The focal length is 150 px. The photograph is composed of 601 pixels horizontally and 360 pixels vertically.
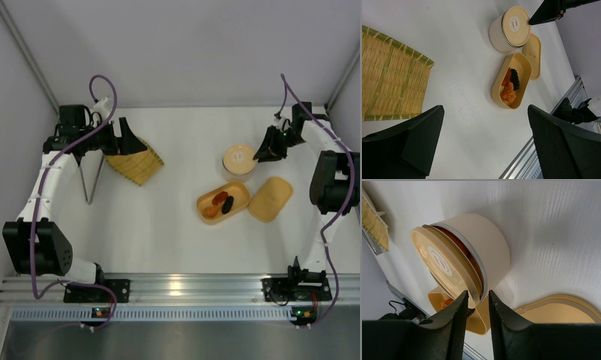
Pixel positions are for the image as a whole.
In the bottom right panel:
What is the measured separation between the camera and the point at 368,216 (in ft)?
1.457

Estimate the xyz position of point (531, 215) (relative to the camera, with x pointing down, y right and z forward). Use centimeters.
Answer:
(-5.9, 5.2, 15.2)

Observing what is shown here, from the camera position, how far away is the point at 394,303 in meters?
0.944

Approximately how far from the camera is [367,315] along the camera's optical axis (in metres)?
0.842

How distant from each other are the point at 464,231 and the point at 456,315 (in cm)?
9.4

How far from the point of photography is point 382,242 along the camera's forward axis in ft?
1.424

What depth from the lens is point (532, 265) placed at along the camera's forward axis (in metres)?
0.181

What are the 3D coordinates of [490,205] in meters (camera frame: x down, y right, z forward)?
(-0.080, 0.011, 0.177)

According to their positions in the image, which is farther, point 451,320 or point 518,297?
point 518,297

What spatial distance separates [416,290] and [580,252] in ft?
1.826

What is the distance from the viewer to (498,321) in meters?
0.077

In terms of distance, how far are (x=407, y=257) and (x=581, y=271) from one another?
44.5 centimetres

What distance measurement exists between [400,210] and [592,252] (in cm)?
36.2

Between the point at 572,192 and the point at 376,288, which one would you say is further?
the point at 376,288

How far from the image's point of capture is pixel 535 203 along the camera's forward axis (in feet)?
0.472

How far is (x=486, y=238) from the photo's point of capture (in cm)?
16.0

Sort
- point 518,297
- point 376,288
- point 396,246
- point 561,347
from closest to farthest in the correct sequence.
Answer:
point 561,347 < point 518,297 < point 396,246 < point 376,288
